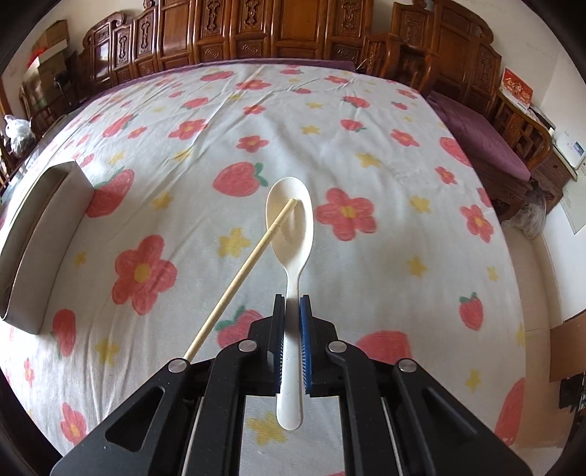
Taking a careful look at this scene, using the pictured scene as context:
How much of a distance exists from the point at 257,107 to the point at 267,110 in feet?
0.06

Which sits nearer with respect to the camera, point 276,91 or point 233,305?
point 233,305

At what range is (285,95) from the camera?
12.34 inches

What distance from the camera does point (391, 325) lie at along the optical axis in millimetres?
142

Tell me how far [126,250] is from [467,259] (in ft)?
1.05

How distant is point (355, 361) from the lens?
0.07m

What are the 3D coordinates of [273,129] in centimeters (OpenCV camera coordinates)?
(-2.2, -14.7, 25.4)

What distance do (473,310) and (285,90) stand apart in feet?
1.35

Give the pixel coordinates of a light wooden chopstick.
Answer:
(238, 278)

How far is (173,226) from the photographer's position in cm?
17.7

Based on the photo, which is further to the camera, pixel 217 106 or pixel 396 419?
pixel 217 106

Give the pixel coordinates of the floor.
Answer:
(532, 287)

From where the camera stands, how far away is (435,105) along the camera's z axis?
55.7 centimetres

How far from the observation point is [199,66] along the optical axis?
2.609 ft

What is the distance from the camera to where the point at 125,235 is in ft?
0.56

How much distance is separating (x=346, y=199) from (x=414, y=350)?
140 mm

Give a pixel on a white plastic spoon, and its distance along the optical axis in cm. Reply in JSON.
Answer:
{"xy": [291, 227], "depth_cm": 14.7}

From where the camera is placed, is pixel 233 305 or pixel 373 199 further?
pixel 373 199

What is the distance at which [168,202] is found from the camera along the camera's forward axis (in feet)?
0.63

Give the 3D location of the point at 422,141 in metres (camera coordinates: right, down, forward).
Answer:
(0.195, -0.159, 0.270)
